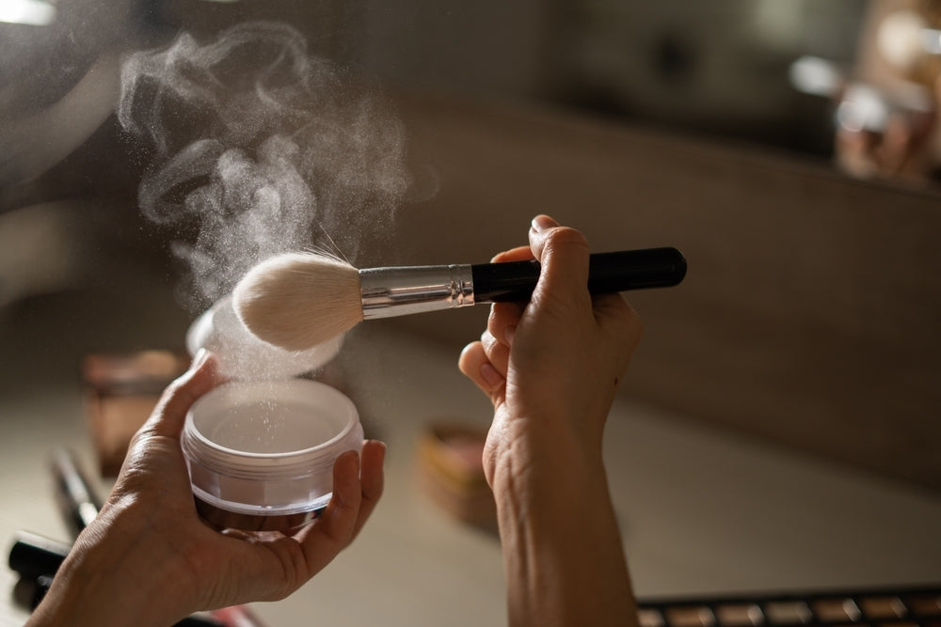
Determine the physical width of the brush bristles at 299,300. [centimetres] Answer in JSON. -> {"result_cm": 3.8}
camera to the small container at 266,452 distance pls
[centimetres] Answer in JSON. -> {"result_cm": 55.2}
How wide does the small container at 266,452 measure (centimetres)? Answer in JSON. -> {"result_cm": 7.4}
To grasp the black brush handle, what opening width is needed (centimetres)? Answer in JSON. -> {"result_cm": 1.4}
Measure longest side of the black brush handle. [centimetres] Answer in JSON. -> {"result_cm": 8.5}
